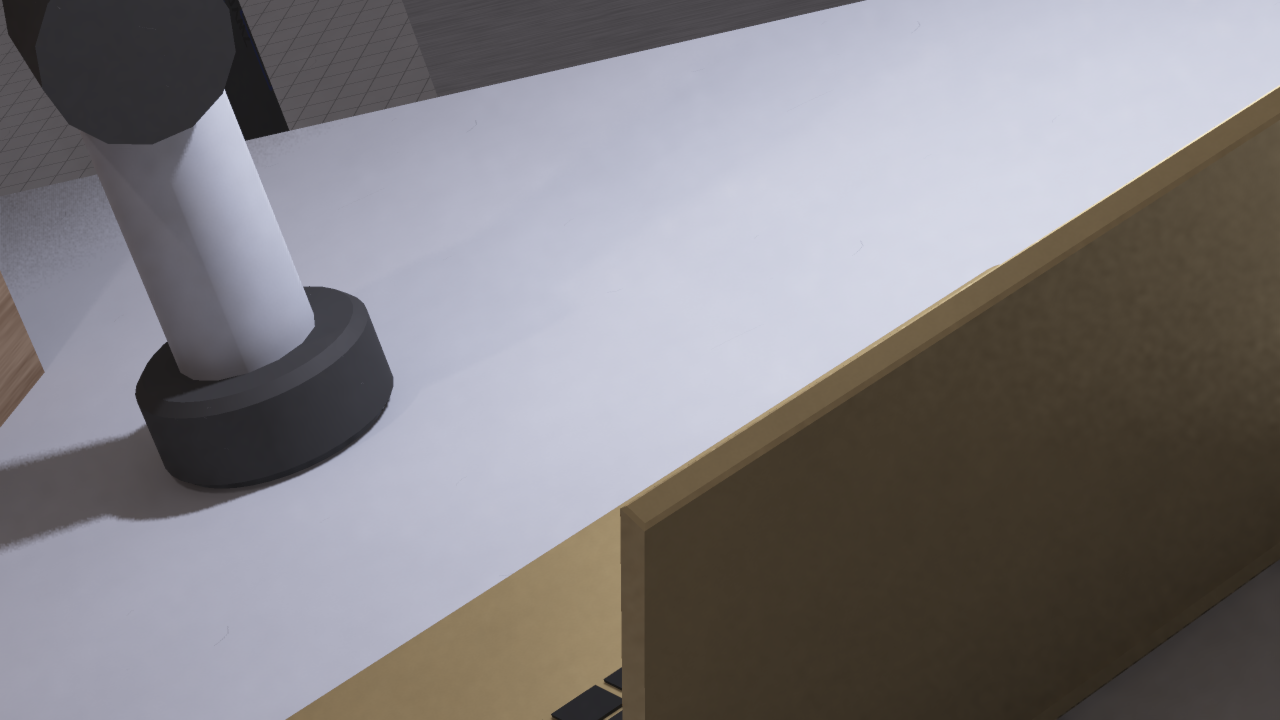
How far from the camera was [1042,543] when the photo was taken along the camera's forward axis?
2.923ft

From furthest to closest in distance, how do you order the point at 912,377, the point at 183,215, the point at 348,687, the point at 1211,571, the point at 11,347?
the point at 11,347 → the point at 183,215 → the point at 348,687 → the point at 1211,571 → the point at 912,377

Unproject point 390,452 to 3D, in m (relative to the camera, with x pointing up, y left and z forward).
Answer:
(-0.031, 0.085, 1.231)

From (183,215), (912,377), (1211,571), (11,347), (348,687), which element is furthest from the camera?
(11,347)

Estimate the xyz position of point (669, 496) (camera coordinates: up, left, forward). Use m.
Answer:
(-0.029, -0.006, 0.763)

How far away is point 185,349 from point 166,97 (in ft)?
0.325

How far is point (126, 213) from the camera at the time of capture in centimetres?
121.8

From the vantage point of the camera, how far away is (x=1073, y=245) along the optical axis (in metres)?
0.810

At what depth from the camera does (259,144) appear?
60.30 inches

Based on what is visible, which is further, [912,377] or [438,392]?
[438,392]

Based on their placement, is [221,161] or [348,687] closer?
[348,687]

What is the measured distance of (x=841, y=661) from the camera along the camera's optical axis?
85.7 centimetres

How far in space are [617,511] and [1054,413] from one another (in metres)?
0.286

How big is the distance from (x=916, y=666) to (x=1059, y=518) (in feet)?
0.166

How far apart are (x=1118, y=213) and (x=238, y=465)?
48.9 cm

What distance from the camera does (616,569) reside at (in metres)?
1.084

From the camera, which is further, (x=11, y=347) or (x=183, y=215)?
(x=11, y=347)

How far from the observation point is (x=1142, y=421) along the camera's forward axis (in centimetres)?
88.6

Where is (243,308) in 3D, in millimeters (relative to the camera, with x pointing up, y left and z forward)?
(17, 134, 1229)

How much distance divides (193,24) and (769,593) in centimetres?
43.7

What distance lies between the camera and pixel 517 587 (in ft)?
3.587

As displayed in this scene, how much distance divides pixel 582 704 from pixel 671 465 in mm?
155

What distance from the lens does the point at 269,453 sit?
4.040 feet
